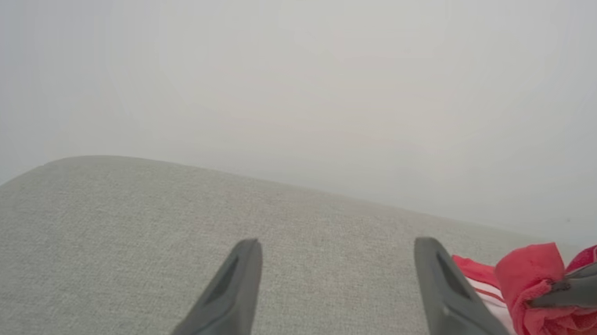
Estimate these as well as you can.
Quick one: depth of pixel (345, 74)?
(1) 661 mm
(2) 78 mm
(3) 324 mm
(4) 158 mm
(1) 661 mm
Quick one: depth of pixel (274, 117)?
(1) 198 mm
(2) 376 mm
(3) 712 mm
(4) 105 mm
(3) 712 mm
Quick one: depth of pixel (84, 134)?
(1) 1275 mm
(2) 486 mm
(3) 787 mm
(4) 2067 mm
(3) 787 mm
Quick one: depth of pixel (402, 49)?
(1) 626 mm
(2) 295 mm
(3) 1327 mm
(1) 626 mm
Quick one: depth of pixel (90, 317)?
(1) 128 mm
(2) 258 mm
(2) 258 mm
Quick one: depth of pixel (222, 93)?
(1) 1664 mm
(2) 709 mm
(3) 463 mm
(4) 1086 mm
(2) 709 mm
